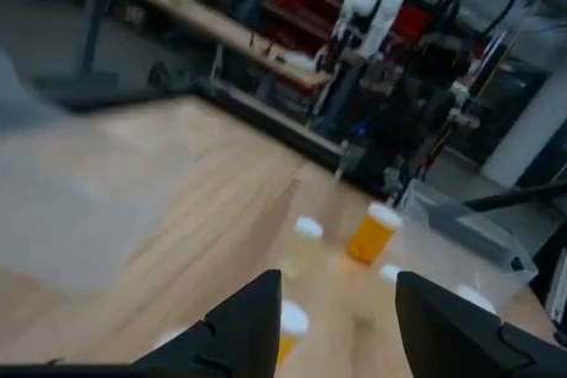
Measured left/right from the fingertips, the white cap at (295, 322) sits 18 millimetres to the left.
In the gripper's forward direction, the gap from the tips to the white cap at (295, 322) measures 116 millimetres.
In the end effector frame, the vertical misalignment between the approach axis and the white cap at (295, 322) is 88 millimetres down.
